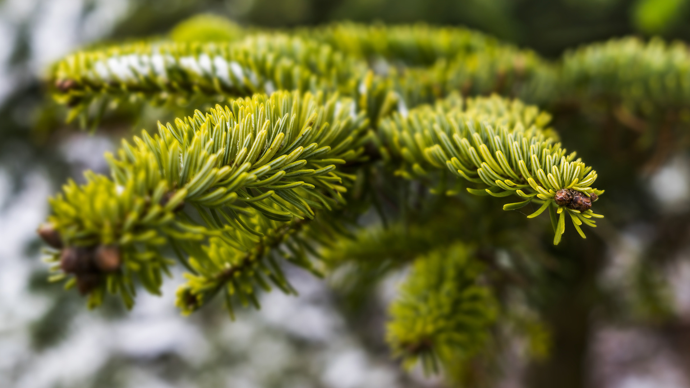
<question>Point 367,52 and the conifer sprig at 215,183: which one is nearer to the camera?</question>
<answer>the conifer sprig at 215,183</answer>
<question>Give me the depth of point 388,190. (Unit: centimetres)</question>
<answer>22.6 cm</answer>
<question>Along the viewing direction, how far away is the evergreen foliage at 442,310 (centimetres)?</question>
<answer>22.9 cm</answer>
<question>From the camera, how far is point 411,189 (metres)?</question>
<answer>0.224 m</answer>
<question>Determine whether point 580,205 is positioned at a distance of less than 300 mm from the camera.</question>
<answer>yes</answer>
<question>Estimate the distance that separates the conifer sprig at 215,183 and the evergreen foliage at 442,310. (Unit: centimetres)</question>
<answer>12.5 cm</answer>
